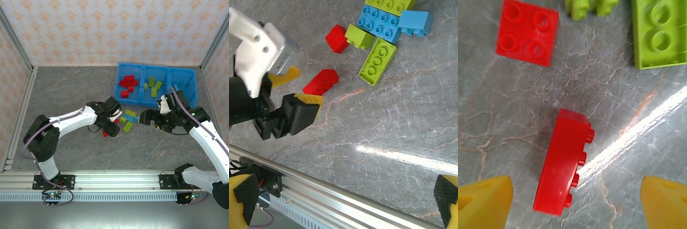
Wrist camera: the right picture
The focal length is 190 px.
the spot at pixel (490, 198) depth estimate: 7.2 centimeters
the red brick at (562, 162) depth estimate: 11.3 centimeters
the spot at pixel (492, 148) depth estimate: 14.2 centimeters
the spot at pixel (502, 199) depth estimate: 8.3 centimeters
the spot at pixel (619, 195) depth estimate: 15.5 centimeters
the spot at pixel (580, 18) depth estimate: 11.7 centimeters
